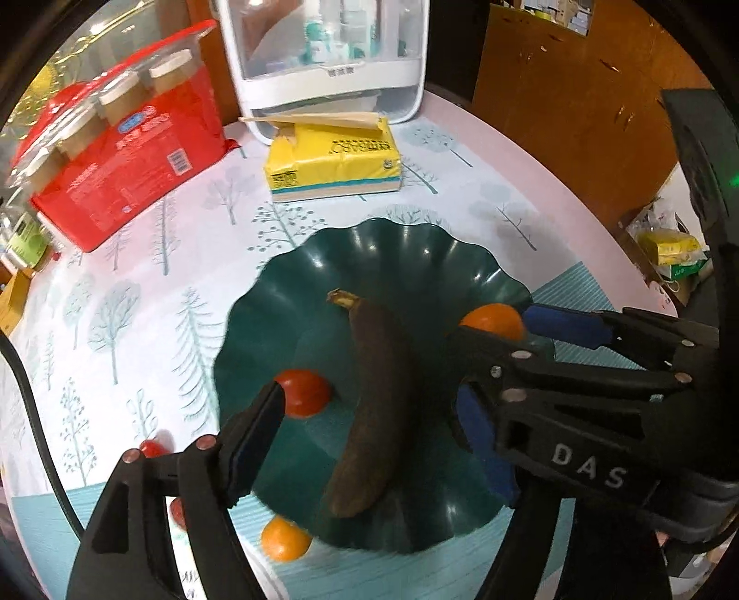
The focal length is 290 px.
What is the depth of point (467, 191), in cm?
28.4
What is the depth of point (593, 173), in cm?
101.9
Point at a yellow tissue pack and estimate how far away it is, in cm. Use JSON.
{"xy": [333, 162], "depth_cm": 23.7}
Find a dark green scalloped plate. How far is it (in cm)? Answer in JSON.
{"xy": [416, 259], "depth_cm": 22.3}
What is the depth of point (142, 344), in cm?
20.3
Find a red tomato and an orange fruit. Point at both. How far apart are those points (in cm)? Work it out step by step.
Red tomato: at (305, 393), depth ≈ 16.1 cm
Orange fruit: at (284, 538), depth ≈ 12.2 cm
Gap in the image plane ≈ 8.6 cm
Depth gap = 16.1 − 12.2 = 3.9 cm
Straight-line distance = √(gap in the image plane² + depth gap²) = √(8.6² + 3.9²) = 9.4 cm
